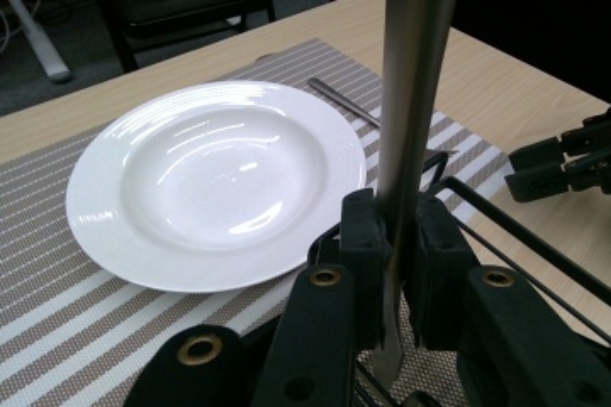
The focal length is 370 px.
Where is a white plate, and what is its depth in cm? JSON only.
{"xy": [216, 175], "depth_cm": 30.3}
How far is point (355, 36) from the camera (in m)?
0.477
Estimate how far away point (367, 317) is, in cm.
7.9
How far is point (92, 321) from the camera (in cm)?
22.9
